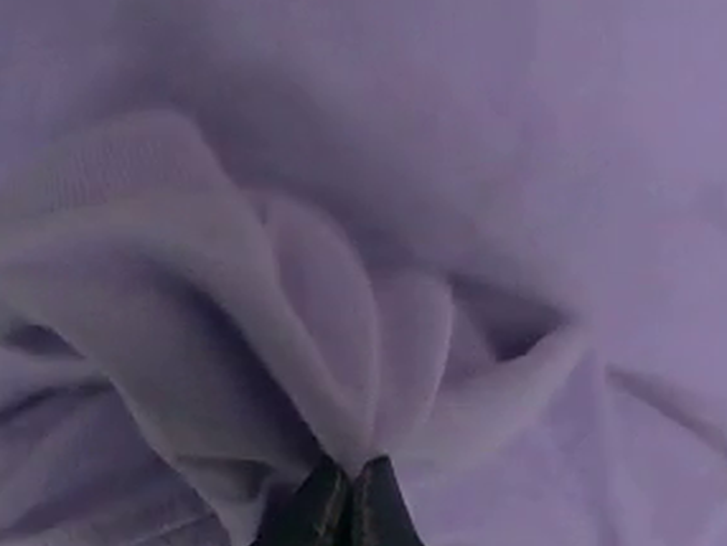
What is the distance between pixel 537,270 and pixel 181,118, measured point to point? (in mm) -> 110 mm
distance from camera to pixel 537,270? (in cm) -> 28.6 cm
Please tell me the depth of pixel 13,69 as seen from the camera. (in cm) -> 22.9 cm
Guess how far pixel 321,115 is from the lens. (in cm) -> 25.5 cm
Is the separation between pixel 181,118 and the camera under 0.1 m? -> no
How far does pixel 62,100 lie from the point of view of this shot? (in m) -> 0.234 m
